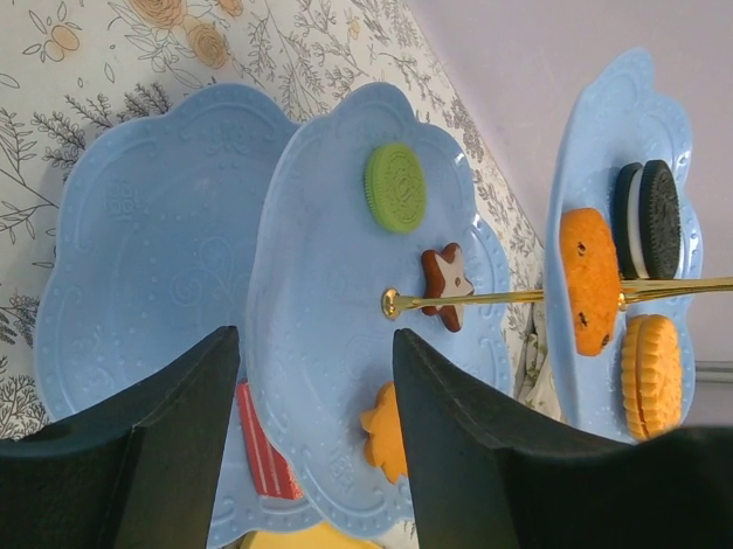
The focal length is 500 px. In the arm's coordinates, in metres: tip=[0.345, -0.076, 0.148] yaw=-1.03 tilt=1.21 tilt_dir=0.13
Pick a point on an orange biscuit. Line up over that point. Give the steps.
Orange biscuit: pixel (588, 250)
Going straight down, the gripper lands at: (118, 341)
Offset right in the image: about 0.045 m
Offset up in the image: about 0.025 m
Image right, in the arm's axes = (cos(yaw), sin(yaw)) = (cos(-1.03), sin(-1.03)) = (0.515, -0.857)
Image up, in the arm's axes = (-sin(yaw), cos(yaw)) = (0.857, 0.515)
Move = offset right * image right + offset up * image up = 0.045 * (0.515, -0.857) + 0.025 * (0.857, 0.515) = (0.045, -0.026) m
Target = tip + move = (0.345, -0.076) + (0.045, -0.026) = (0.390, -0.102) m
Distance to move = sqrt(0.045^2 + (-0.026)^2) = 0.052 m
Already lined up (within 0.02 m)? 0.052 >= 0.02, so no
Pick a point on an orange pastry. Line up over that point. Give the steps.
Orange pastry: pixel (381, 419)
Going straight down, the gripper lands at: (118, 341)
Offset right in the image: about 0.070 m
Offset up in the image: about -0.033 m
Image right, in the arm's axes = (cos(yaw), sin(yaw)) = (cos(-1.03), sin(-1.03)) = (0.515, -0.857)
Image up, in the arm's axes = (-sin(yaw), cos(yaw)) = (0.857, 0.515)
Move = offset right * image right + offset up * image up = 0.070 * (0.515, -0.857) + (-0.033) * (0.857, 0.515) = (0.008, -0.077) m
Target = tip + move = (0.345, -0.076) + (0.008, -0.077) = (0.353, -0.153) m
Distance to move = sqrt(0.008^2 + (-0.077)^2) = 0.077 m
Already lined up (within 0.02 m)? 0.077 >= 0.02, so no
